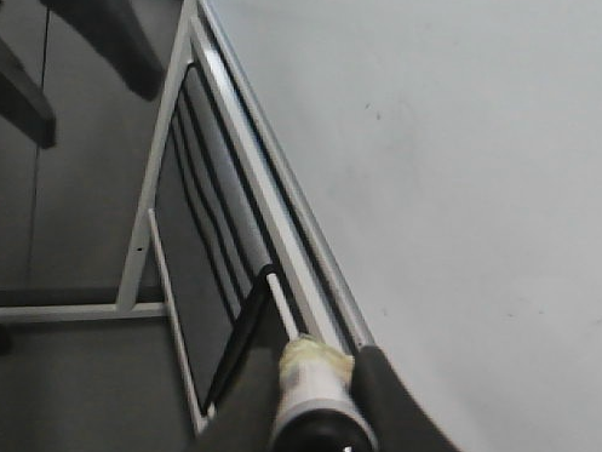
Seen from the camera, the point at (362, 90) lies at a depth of 0.449 metres.
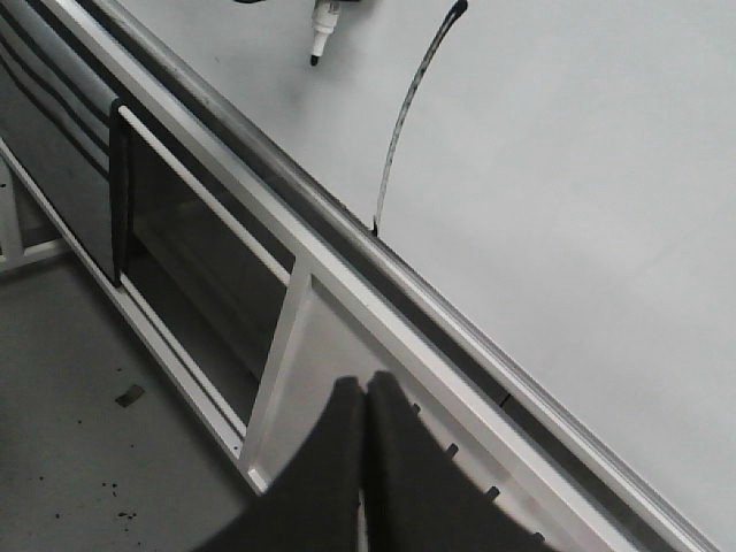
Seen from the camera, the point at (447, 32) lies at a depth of 0.297 metres.
